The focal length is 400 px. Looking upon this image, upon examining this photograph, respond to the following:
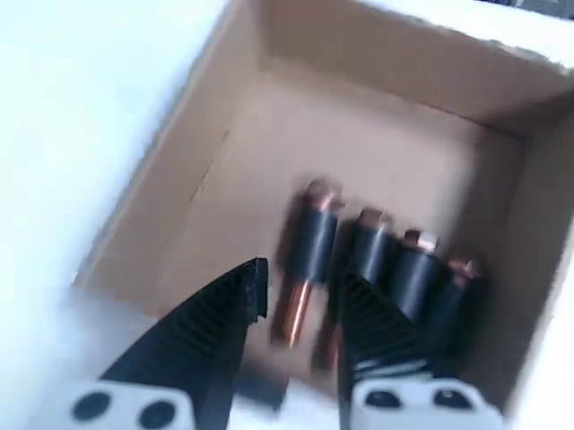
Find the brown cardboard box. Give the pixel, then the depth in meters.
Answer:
(376, 54), 0.196 meters

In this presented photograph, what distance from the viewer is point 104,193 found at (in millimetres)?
203

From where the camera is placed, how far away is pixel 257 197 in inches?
7.82

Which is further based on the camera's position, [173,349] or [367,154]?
[367,154]

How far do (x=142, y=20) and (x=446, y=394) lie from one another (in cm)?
24.1

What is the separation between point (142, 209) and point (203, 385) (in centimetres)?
9.7

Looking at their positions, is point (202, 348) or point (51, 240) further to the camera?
point (51, 240)

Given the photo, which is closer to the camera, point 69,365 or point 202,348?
point 202,348

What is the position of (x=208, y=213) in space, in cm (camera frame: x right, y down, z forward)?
(-4.2, -0.1, 19.7)

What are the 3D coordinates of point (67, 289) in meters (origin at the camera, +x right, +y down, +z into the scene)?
(-0.106, 0.035, 0.191)

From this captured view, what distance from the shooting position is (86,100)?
8.58 inches

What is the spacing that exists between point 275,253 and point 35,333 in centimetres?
11.6

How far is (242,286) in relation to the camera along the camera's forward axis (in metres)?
0.120

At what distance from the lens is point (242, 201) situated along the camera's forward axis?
0.651 feet

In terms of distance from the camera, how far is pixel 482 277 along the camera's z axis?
0.174m

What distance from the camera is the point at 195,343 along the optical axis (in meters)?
0.095

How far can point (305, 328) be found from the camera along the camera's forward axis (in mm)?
180

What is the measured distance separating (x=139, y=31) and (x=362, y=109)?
0.134 meters
